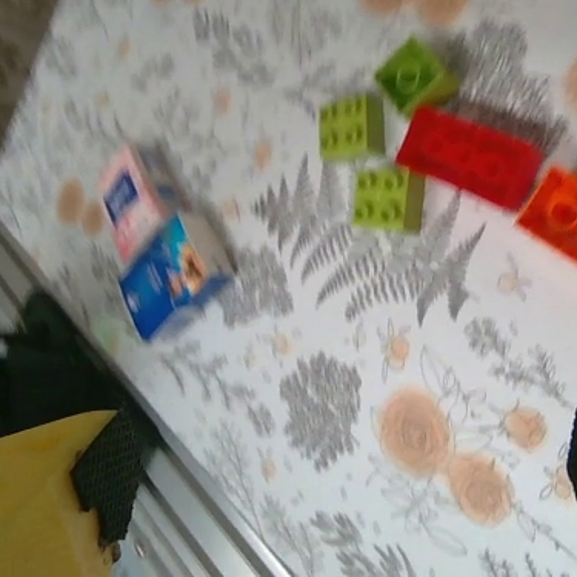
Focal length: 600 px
[request] Is the gripper opening of 7 centimetres too narrow to fit around the smaller lime green brick seen at [390, 199]? Reply YES or NO.
[reply] NO
[request] Which way sideways should the smaller lime green brick seen at [390, 199] move so that it sits halfway across the photo horizontally?
[reply] left
